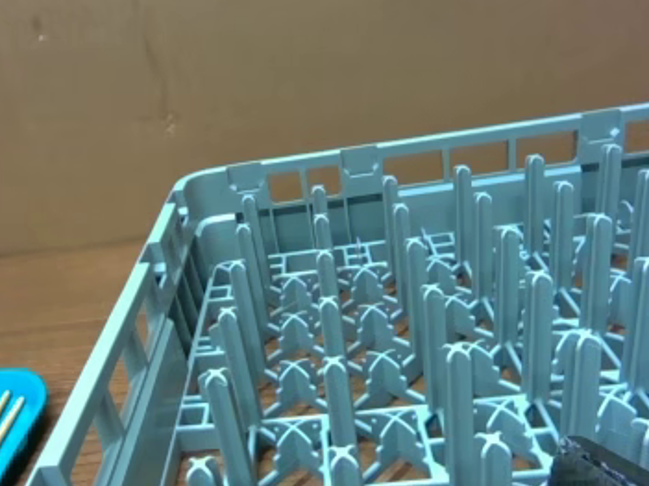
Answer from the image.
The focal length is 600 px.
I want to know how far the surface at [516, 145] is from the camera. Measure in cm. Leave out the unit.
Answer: 47.8
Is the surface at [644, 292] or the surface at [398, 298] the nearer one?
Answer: surface at [644, 292]
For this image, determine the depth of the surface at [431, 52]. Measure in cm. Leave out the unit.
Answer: 56.3
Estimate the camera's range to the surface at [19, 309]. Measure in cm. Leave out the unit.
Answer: 53.8
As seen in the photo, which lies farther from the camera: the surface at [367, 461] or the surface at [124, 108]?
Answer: surface at [124, 108]
